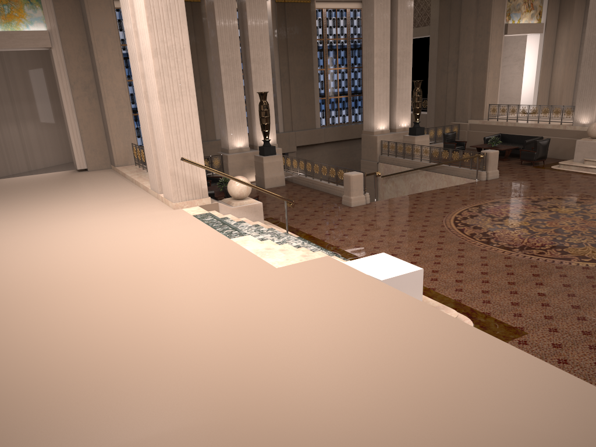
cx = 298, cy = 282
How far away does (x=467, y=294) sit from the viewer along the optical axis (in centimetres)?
769

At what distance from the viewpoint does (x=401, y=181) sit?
1827cm

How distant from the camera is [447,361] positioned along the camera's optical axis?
164 inches

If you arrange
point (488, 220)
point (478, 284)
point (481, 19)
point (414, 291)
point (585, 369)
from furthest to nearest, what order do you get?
point (481, 19)
point (488, 220)
point (478, 284)
point (414, 291)
point (585, 369)

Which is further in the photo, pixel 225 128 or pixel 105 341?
pixel 225 128

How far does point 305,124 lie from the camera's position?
983 inches

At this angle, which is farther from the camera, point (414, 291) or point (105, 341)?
point (414, 291)

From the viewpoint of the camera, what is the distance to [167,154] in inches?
368

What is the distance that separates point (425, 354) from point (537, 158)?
1472 centimetres

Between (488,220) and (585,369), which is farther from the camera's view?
(488,220)

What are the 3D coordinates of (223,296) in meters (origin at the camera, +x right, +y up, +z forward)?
(-0.83, -0.16, 5.69)

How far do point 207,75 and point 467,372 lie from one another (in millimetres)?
21104

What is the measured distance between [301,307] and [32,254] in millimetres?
4618

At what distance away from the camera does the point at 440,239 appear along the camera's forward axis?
10.2 m

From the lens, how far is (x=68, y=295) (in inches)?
235

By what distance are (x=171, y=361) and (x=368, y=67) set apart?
661 inches

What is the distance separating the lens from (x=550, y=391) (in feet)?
12.2

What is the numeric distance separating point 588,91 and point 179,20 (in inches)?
544

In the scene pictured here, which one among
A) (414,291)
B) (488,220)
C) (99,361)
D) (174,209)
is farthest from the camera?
(488,220)

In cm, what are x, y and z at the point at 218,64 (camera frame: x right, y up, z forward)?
(-244, 668, 1575)

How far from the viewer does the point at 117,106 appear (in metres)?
13.9

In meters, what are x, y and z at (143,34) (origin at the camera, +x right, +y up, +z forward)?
(-2.66, 4.28, 8.84)

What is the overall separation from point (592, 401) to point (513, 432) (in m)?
0.72
